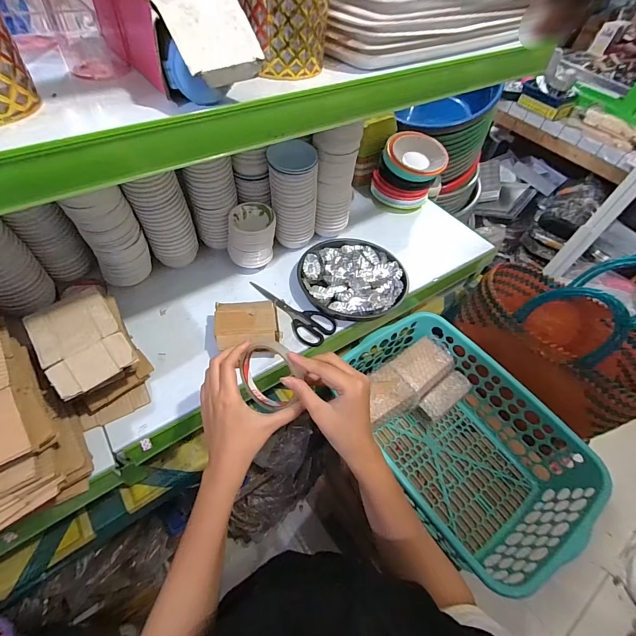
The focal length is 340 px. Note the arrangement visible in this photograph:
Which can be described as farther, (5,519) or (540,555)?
(540,555)

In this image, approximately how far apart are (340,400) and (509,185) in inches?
90.03

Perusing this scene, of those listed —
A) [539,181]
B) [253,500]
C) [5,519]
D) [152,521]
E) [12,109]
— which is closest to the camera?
[12,109]

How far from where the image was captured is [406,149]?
807 millimetres

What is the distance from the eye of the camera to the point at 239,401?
373 millimetres

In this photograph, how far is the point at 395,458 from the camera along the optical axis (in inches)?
28.11

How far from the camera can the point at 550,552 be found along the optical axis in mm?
534

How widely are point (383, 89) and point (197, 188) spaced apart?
355 mm

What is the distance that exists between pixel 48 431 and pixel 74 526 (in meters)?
0.26

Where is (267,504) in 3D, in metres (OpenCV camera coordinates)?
(-0.168, 0.610, 1.093)

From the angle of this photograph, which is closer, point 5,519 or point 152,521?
point 5,519

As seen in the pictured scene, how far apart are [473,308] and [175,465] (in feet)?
2.31

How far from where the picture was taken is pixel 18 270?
0.52 m

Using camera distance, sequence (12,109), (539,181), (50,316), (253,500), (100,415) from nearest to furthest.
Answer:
(12,109) → (50,316) → (100,415) → (253,500) → (539,181)

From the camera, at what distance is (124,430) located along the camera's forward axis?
19.00 inches

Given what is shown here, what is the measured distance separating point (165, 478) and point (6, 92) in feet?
1.82

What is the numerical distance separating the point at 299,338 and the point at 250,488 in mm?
598

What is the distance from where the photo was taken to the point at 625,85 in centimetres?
171.9

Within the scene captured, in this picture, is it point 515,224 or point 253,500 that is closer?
point 253,500

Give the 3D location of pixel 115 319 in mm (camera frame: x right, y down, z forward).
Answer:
(-280, 3, 452)

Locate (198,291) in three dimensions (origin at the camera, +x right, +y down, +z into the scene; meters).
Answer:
(-0.238, -0.052, 0.657)

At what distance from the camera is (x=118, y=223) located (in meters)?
0.53

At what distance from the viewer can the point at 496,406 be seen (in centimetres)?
74.7
